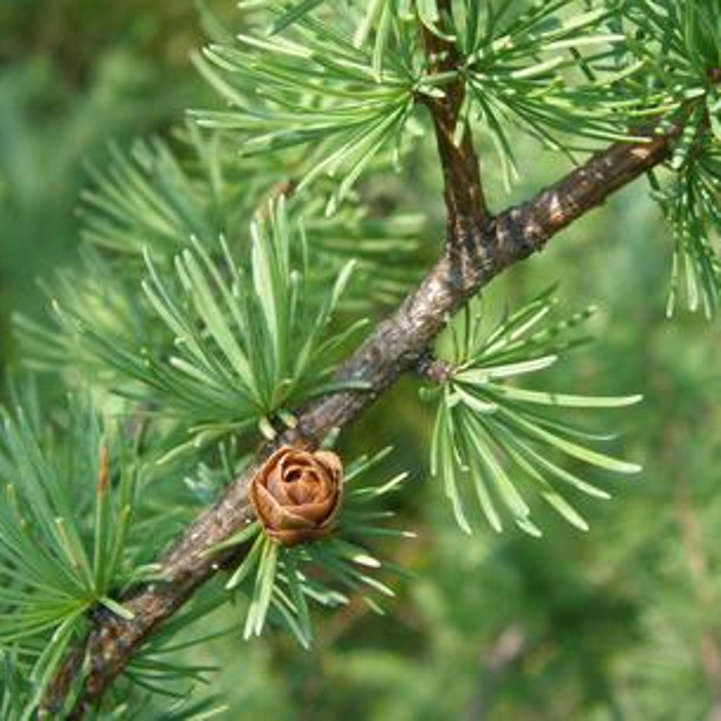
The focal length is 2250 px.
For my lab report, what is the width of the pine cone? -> roughly 12mm
